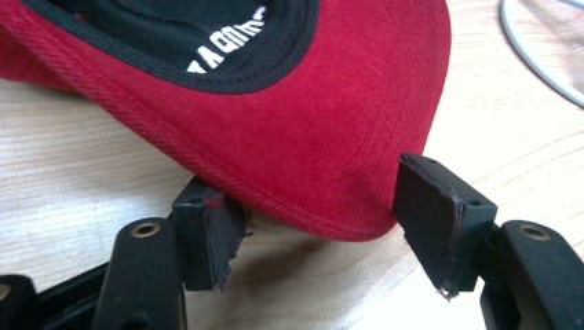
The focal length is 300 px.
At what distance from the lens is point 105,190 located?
4.46 inches

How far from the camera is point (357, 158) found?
120 millimetres

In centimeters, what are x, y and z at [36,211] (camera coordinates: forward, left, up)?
(10.6, 9.1, -1.6)

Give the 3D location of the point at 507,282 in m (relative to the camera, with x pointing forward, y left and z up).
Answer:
(0.060, -0.043, -0.024)

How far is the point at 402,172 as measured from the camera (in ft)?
0.297

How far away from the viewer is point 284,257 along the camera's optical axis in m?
0.114

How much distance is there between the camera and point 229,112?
10.7 centimetres

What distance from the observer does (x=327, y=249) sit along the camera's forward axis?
11.9cm

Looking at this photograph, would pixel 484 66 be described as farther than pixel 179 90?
Yes

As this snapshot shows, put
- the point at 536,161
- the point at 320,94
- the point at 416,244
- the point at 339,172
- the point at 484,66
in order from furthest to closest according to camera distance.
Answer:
the point at 484,66
the point at 536,161
the point at 320,94
the point at 339,172
the point at 416,244

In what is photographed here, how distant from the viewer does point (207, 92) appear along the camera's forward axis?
4.29 inches

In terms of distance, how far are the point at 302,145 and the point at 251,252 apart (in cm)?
4.5

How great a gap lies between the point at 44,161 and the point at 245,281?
9.0 centimetres

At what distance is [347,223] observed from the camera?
9.4 cm

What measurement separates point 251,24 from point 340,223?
4.33 inches

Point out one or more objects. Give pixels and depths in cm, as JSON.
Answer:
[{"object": "white curve", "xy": [521, 44], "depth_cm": 19.7}]

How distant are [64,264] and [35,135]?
55 millimetres

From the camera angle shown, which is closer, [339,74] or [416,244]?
[416,244]
